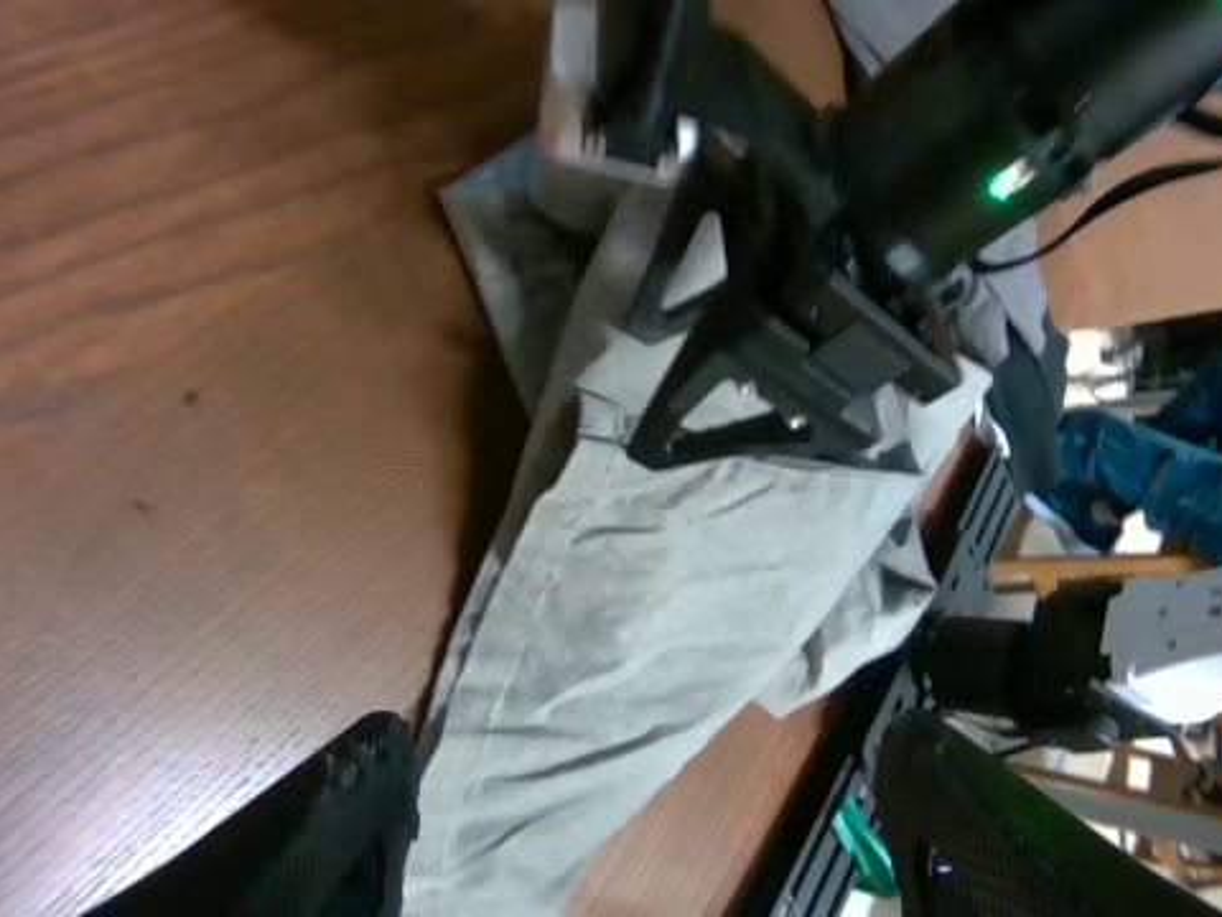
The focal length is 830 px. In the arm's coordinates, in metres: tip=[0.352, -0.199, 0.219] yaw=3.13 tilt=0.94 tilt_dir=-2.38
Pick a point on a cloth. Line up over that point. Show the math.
Cloth: pixel (688, 589)
Going straight down, the gripper lands at: (138, 635)
Gap right in the picture ≈ 0.190 m
Gap up in the picture ≈ 0.014 m
Picture right, in the arm's axes = (cos(yaw), sin(yaw)) = (cos(3.13), sin(3.13)) = (-1.000, 0.012)
Picture up, in the arm's axes = (-sin(yaw), cos(yaw)) = (-0.012, -1.000)
Move = gap right × picture right + gap up × picture up = 0.190 × (-1.000, 0.012) + 0.014 × (-0.012, -1.000) = (-0.190, -0.012) m
New position = tip + move = (0.352, -0.199) + (-0.190, -0.012) = (0.162, -0.211) m
Length of the move = √((-0.190)² + (-0.012)²) = 0.190 m
Lined up to begin with (within 0.02 m)? 0.190 ≥ 0.02, so no
